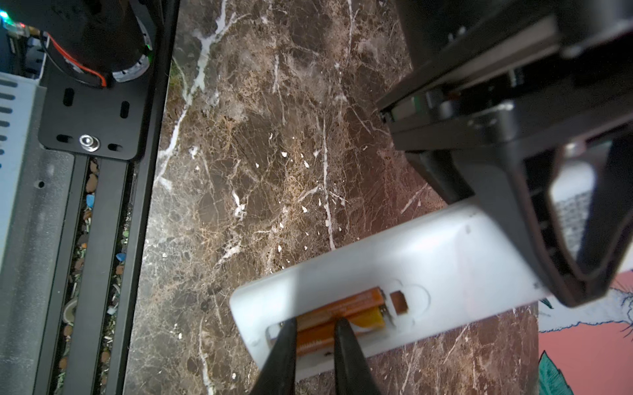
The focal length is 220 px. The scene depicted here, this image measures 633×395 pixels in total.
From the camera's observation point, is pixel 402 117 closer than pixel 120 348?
Yes

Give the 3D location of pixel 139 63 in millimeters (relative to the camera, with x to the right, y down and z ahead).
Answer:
(-165, -125, 210)

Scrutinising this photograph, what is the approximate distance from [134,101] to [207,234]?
0.138 metres

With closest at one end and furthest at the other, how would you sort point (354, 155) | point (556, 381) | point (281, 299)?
1. point (281, 299)
2. point (354, 155)
3. point (556, 381)

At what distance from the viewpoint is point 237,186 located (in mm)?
254

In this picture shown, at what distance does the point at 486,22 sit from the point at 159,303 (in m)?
0.289

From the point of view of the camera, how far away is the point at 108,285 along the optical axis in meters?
0.207

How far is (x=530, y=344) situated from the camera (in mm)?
453

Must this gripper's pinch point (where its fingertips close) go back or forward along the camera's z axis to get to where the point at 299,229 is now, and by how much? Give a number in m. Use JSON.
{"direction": "forward", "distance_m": 0.185}

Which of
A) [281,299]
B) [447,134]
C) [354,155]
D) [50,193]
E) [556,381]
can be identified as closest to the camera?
[447,134]

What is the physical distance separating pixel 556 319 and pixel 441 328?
62.4 cm

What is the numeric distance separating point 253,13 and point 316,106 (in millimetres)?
128

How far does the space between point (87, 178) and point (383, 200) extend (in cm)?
34.1

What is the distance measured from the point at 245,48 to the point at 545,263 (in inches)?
12.46

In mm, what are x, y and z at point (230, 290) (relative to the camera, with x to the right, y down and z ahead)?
(-92, 90, 246)

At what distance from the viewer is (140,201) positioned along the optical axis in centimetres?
21.9

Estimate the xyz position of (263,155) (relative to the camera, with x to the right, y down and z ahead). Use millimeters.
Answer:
(-61, -55, 268)

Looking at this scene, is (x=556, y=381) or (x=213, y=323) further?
(x=556, y=381)

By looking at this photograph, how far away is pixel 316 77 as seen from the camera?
301 mm

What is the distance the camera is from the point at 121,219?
0.216 meters

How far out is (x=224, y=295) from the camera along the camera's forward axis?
24.3cm

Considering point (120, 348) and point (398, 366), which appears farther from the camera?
point (398, 366)

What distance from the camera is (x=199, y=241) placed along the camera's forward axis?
0.778 feet

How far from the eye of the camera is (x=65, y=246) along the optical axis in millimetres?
197

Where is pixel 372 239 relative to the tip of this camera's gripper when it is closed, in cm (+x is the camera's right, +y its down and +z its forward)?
(2.6, -3.6, 0.1)

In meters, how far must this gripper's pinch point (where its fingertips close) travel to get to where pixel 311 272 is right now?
0.023

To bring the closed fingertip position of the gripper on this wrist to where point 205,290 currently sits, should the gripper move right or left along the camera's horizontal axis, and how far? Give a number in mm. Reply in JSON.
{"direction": "left", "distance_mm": 114}
